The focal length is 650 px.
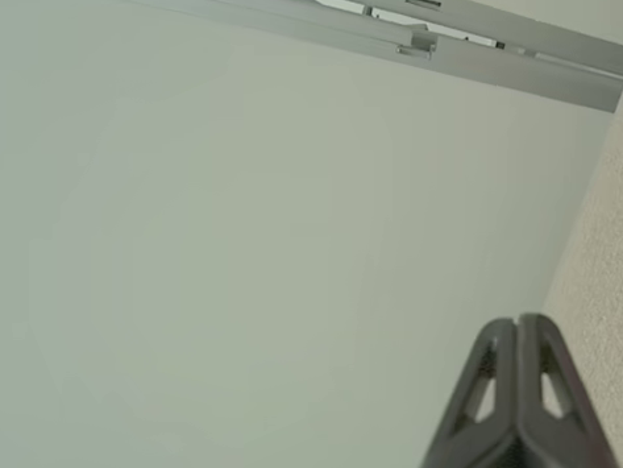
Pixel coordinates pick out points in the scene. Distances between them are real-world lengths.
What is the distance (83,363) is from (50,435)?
0.542ft

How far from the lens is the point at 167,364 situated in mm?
974

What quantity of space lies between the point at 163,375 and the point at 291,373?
17.5 cm

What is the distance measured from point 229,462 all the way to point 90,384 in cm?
23.2

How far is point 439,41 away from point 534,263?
0.30 meters

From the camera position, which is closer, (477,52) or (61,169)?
(477,52)

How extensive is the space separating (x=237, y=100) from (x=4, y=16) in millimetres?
233

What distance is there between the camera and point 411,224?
0.81 m

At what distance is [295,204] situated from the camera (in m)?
0.82

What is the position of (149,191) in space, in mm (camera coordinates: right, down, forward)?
(-179, -47, 842)

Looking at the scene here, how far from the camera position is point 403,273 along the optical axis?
0.84 meters

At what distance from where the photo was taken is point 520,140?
2.385 ft

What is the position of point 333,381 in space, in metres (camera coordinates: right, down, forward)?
(0.033, 0.211, 0.949)

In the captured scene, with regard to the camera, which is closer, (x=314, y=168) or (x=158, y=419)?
(x=314, y=168)

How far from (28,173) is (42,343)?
9.96 inches

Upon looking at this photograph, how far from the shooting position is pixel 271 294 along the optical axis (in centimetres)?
88.9

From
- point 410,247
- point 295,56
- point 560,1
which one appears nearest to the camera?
point 560,1

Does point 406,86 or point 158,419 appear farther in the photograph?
point 158,419

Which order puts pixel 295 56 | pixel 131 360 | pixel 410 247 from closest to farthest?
1. pixel 295 56
2. pixel 410 247
3. pixel 131 360

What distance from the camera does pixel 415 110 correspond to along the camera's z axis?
28.92 inches

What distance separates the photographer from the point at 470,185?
2.515 feet

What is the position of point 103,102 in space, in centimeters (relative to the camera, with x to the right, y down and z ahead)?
(-21.3, -13.9, 79.5)

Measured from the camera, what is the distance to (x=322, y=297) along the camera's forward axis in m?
0.88
